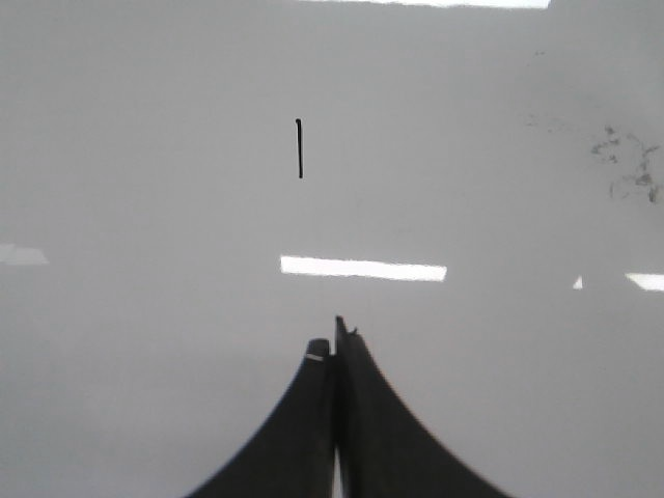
Operator: What distance is there between the surface at column 611, row 177 and the surface at column 117, row 67? No need to be exact.
Robot: The straight-line distance between the surface at column 611, row 177 and the surface at column 117, row 67 is 15 inches.
Operator: Need depth of the surface at column 611, row 177 from the camera. No need to be exact.
Robot: From the viewpoint of this photo, the surface at column 611, row 177 is 15 inches away.
Operator: Give the depth of the surface at column 117, row 67 relative to the camera. No need to be exact.
Robot: The distance from the camera to the surface at column 117, row 67 comes out to 15 inches.
Operator: what depth is the surface at column 251, row 236 at
No need to be exact.
Robot: The camera is separated from the surface at column 251, row 236 by 15 inches.
Operator: Order the surface at column 438, row 470 and the surface at column 571, row 224 by distance to the camera: which is closest?
Robot: Of the two, the surface at column 438, row 470 and the surface at column 571, row 224, the one nearest the camera is the surface at column 438, row 470.
Operator: How far is the surface at column 206, row 282 from where the picture was taken? No need to be exact.
Robot: As far as I can tell, the surface at column 206, row 282 is 14 inches from the camera.
Operator: Could you estimate how far the surface at column 394, row 168 is from the camera? No need to be exact.
Robot: The surface at column 394, row 168 appears at a camera distance of 15 inches.
Operator: Next, the distance between the surface at column 251, row 236 and the surface at column 206, row 282. No need to be exact.
Robot: Measured in 3D, the distance from the surface at column 251, row 236 to the surface at column 206, row 282 is 2 inches.
